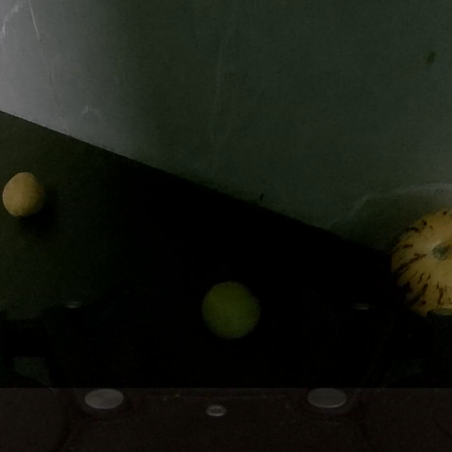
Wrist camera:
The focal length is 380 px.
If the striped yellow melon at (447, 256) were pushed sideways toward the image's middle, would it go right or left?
left
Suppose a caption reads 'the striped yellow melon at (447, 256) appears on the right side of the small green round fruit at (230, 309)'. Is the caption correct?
yes
